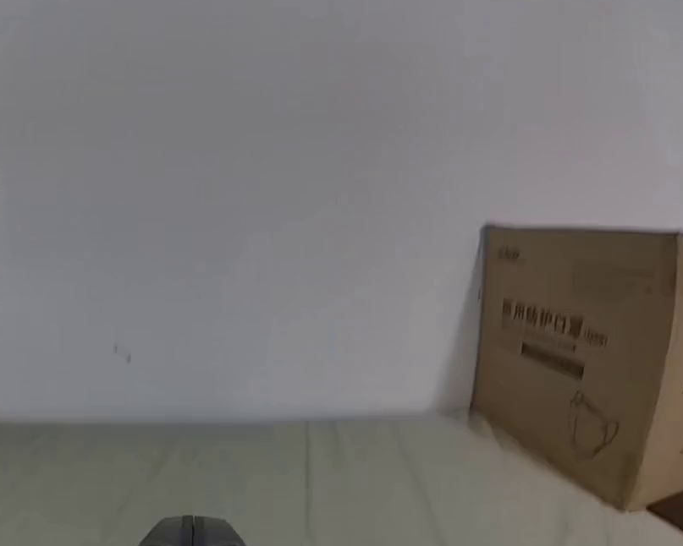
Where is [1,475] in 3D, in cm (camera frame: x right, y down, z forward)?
(-59.8, 37.3, 65.7)

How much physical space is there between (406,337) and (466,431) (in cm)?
28.0

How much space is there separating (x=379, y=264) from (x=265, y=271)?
28.4 centimetres

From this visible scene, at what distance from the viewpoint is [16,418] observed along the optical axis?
93.1 centimetres

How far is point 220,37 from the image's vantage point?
102.8 cm

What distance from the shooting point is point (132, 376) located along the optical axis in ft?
3.34

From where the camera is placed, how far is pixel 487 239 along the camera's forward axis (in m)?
1.27

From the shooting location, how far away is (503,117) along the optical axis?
1.28 metres

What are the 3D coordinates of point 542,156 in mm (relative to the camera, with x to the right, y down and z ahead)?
(597, -333, 1327)

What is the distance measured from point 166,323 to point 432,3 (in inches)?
43.00

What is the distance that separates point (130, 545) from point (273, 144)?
87.8cm

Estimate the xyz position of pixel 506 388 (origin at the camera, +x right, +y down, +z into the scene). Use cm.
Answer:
(42.6, 27.4, 116.5)

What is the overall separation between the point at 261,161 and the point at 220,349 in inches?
17.66

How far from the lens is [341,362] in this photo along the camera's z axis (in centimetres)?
118.1

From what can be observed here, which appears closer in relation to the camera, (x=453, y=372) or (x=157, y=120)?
(x=157, y=120)

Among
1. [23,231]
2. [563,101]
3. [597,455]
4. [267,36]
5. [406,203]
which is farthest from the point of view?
[563,101]

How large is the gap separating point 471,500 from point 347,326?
1.729ft

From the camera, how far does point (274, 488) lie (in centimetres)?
78.2

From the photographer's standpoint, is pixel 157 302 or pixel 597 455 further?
pixel 157 302

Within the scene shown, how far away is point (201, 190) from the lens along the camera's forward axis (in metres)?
1.04

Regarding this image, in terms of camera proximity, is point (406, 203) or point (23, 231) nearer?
point (23, 231)

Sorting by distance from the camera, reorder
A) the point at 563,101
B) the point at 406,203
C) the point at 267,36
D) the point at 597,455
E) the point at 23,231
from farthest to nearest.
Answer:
1. the point at 563,101
2. the point at 406,203
3. the point at 267,36
4. the point at 23,231
5. the point at 597,455

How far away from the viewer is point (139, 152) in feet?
3.25
